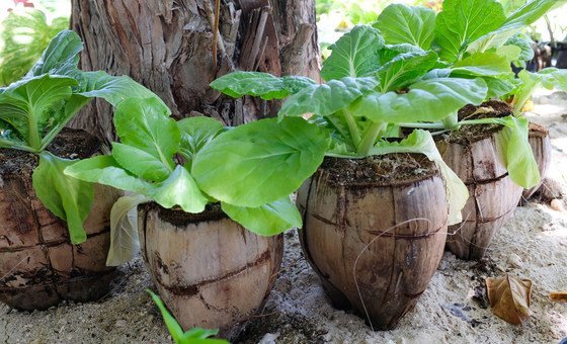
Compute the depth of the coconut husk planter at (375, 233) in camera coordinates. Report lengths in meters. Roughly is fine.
0.96 m

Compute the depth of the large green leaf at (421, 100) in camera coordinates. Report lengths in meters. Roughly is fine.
0.89 m

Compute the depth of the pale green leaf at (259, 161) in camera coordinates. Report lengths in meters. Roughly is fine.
0.95 m

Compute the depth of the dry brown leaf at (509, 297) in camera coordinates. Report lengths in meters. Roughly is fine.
1.10 m

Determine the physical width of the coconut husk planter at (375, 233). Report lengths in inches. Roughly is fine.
7 in

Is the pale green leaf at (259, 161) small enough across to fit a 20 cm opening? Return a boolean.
true

